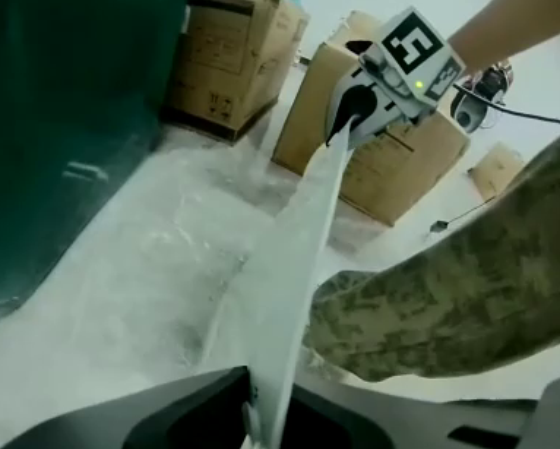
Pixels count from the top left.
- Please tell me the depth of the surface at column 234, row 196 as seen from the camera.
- 70 cm
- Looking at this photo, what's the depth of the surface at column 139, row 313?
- 38 cm
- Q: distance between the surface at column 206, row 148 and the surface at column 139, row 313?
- 65 cm
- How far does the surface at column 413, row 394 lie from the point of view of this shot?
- 48 cm
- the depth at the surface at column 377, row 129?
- 27 cm
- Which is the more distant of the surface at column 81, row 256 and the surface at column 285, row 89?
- The surface at column 285, row 89
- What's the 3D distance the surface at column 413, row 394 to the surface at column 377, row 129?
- 68 cm
